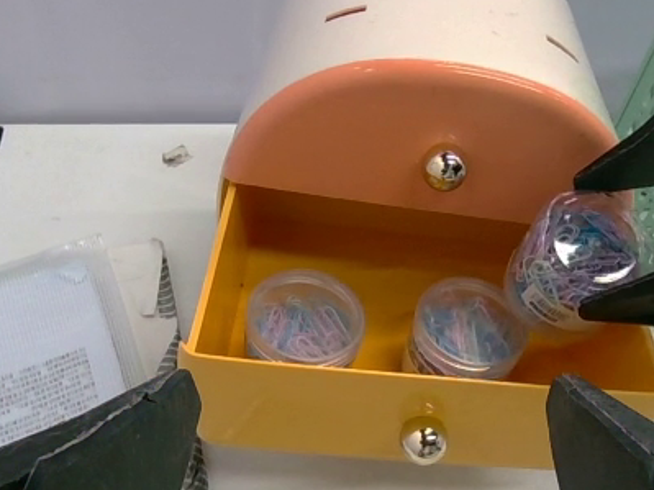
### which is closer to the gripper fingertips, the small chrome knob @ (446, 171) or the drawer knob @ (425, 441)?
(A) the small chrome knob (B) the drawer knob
B

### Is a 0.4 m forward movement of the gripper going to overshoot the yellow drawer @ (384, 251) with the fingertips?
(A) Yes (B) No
A

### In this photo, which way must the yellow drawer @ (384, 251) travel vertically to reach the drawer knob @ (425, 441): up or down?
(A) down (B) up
A

